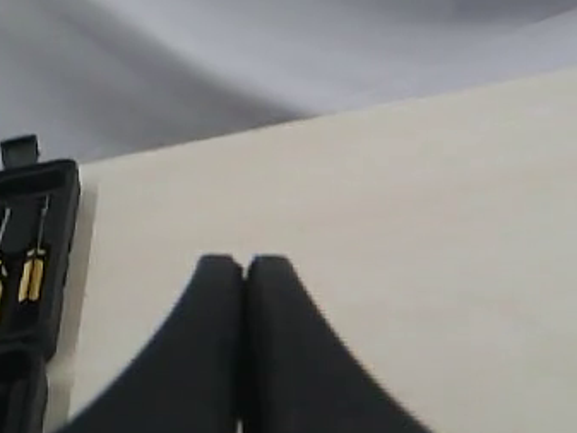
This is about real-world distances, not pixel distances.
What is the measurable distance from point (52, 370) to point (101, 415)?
1.368ft

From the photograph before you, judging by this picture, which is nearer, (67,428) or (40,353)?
(67,428)

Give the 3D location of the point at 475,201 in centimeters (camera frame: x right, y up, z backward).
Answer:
(11.7, 1.1, -54.8)

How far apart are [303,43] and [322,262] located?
0.366 meters

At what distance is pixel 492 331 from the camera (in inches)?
17.35

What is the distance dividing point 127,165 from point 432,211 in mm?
260

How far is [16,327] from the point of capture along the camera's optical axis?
481 mm

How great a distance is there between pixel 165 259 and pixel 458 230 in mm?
184

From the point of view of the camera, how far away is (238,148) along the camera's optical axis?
672 millimetres

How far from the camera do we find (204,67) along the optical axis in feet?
2.731

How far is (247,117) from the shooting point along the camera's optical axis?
0.861 meters

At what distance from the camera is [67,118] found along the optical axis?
0.873 metres

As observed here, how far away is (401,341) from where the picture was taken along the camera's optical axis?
1.461 feet

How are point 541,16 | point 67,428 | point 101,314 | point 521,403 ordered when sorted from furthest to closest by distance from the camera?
point 541,16
point 101,314
point 521,403
point 67,428

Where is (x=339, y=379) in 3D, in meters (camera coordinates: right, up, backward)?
(0.005, -0.016, -0.086)

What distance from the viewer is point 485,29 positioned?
82.1cm

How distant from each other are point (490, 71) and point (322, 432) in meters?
0.809

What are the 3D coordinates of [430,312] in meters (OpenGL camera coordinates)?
(0.074, -0.049, -0.461)

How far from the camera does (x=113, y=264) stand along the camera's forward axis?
552mm

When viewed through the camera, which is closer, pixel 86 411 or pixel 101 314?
pixel 86 411

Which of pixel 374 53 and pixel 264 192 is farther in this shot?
pixel 374 53

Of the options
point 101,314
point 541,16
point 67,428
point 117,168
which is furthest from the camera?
point 541,16
